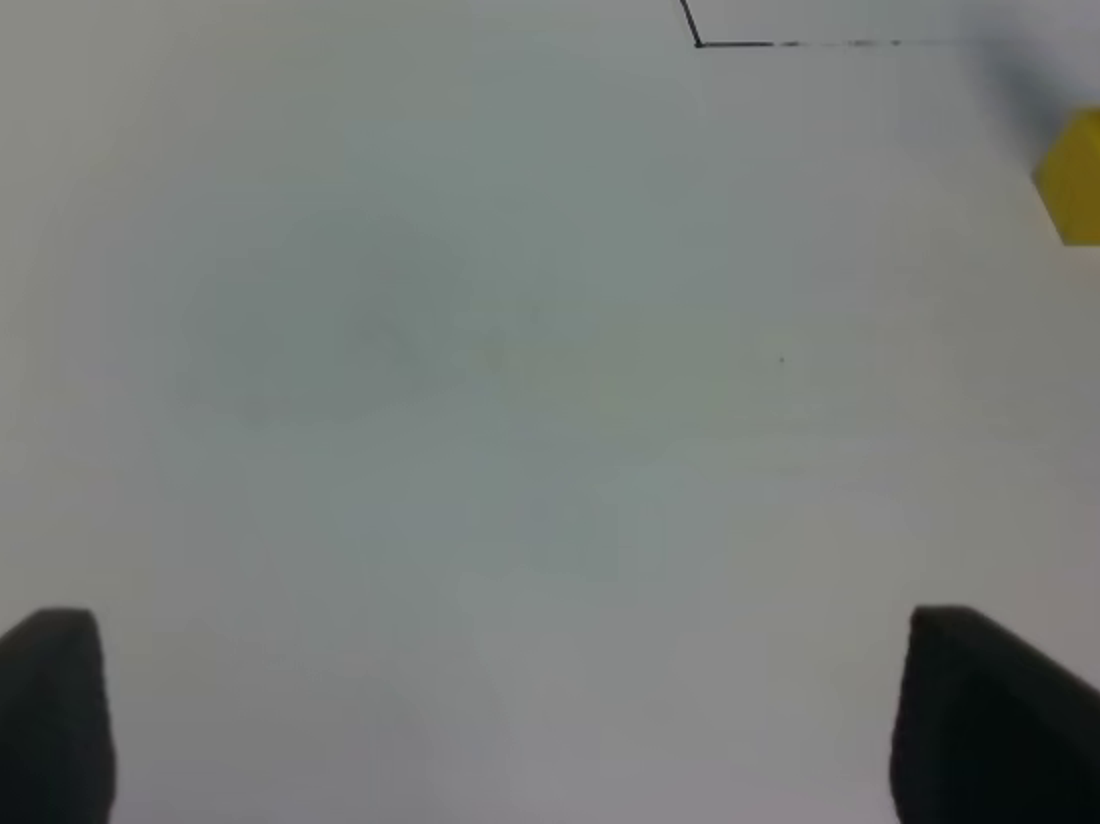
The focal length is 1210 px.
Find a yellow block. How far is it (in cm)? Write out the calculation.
Position in the image: (1075, 175)
Edge pixels: (1073, 115), (1073, 245)
Apparent span = 245 − 115 = 130 px
Real span ≈ 5.2 cm
Distance = focal length × real span ÷ apparent span = 1210 × 5.2 ÷ 130 = 48.4 cm
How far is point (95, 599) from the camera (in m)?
0.354
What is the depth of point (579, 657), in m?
0.357
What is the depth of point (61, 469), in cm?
38.1
